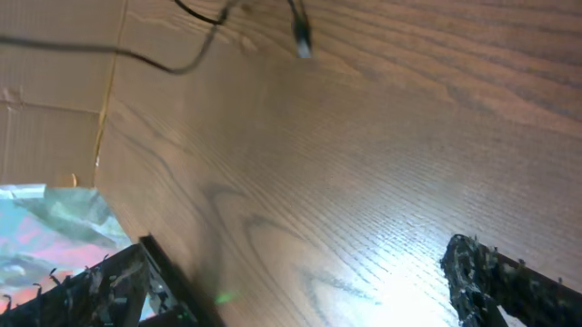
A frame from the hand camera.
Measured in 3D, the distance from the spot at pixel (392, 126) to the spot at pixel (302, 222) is 5.5 in.
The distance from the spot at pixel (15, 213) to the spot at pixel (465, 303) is 38.0 in.
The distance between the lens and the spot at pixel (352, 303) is 11.2 in.
